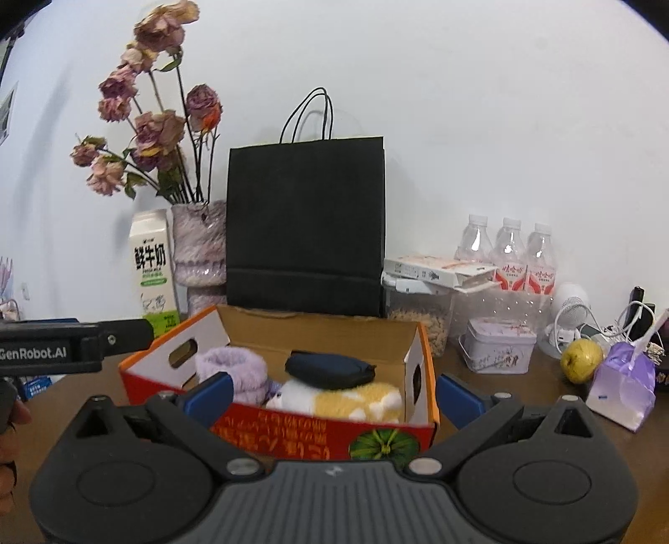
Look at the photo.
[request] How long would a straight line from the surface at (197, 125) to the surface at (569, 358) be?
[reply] It comes to 0.645 m.
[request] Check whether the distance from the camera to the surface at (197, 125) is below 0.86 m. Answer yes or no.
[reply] yes
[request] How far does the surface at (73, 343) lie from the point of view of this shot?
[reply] Depth: 0.103 m.
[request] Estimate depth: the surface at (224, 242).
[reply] That's 0.503 m.
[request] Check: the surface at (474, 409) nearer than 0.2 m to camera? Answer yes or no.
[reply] yes
